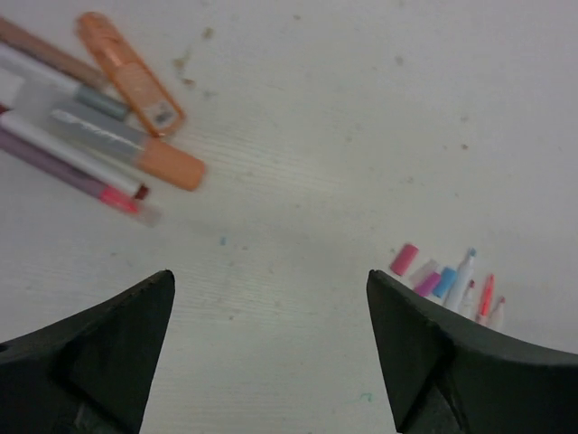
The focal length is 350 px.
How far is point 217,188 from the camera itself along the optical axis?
26.6 cm

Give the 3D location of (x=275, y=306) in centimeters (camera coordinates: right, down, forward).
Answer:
(-1.6, 7.4, 29.8)

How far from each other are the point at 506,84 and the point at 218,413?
0.411m

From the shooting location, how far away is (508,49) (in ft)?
1.132

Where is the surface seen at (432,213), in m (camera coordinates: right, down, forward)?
(0.133, -0.006, 0.341)

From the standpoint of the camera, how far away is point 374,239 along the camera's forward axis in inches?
12.67

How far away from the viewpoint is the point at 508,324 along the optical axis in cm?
40.3

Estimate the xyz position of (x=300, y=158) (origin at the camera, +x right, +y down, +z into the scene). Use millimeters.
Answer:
(4, -49, 286)

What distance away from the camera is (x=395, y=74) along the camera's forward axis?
305mm

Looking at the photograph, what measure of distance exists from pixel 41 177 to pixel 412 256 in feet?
0.997

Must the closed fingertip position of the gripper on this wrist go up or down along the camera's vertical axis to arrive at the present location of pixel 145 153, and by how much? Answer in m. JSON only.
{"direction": "up", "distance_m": 0.068}

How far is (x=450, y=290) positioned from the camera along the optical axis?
0.362 m

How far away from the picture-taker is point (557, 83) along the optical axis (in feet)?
1.231

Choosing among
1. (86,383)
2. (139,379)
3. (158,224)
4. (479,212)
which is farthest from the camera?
(479,212)

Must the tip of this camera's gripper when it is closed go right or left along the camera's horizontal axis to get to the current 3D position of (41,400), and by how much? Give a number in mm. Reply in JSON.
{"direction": "left", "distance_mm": 42}

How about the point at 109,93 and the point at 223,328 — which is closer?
the point at 109,93

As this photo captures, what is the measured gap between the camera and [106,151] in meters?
0.229

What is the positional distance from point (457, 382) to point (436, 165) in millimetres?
293

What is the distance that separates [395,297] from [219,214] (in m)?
0.183

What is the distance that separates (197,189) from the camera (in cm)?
26.1

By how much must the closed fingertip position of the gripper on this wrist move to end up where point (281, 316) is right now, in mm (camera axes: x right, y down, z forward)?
(-3, 58, 152)

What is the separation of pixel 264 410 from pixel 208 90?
0.881ft

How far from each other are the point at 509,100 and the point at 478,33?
7.6cm

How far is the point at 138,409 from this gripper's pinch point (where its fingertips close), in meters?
0.066

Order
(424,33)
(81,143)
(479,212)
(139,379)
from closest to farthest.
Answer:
(139,379) < (81,143) < (424,33) < (479,212)

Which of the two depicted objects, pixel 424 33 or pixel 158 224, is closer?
pixel 158 224
